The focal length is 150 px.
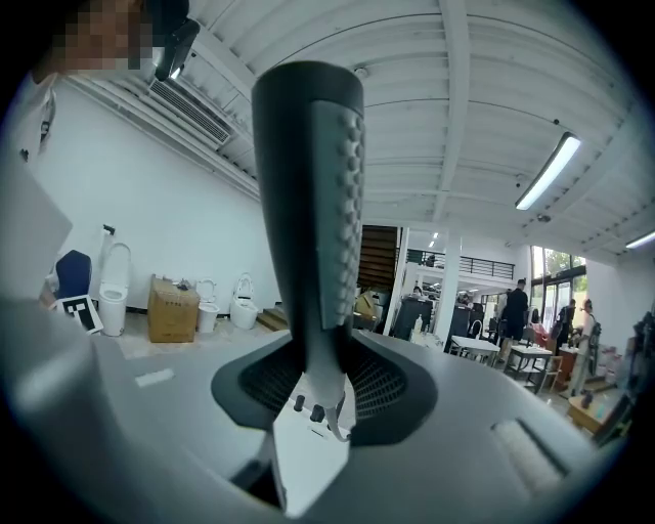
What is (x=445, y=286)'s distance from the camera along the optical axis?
217.5cm

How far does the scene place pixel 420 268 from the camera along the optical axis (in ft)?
24.552

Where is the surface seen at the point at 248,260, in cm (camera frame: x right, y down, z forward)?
(-166.2, 8.3, 304.7)

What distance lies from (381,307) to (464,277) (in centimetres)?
674.3

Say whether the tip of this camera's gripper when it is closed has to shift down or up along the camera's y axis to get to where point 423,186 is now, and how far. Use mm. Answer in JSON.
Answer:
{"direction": "up", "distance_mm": 1099}

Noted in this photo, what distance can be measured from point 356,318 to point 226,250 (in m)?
2.613

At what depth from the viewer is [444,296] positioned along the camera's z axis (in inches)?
84.30

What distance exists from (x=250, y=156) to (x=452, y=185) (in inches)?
123.66

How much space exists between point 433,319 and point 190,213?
457.0cm

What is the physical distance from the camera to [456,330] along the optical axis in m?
2.116

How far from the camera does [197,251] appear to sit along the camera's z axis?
2.125m

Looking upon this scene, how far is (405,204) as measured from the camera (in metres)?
2.622

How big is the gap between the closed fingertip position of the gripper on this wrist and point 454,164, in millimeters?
2040

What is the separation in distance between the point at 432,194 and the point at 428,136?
1.138 meters

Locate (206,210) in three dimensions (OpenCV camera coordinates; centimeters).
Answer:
(-203.7, -78.1, 215.8)

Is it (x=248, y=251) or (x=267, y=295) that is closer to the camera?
(x=248, y=251)

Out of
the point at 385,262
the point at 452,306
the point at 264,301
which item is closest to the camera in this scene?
the point at 452,306

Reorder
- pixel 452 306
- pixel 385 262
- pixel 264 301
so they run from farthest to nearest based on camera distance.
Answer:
pixel 385 262
pixel 264 301
pixel 452 306

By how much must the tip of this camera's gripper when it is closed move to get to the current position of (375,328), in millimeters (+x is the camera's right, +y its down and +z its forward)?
(769, 1082, 2153)

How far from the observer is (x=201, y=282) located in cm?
207.7

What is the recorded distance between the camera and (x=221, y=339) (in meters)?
1.931

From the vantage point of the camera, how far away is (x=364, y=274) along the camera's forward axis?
185.73 inches

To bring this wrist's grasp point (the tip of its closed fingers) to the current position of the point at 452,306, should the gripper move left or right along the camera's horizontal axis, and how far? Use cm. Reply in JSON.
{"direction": "right", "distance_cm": 204.7}

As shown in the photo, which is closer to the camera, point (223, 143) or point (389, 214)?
point (223, 143)

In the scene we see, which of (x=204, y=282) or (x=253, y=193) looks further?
(x=253, y=193)

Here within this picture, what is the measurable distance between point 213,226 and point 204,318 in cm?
153.3

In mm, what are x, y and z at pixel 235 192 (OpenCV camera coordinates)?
(-1733, -1212, 2569)
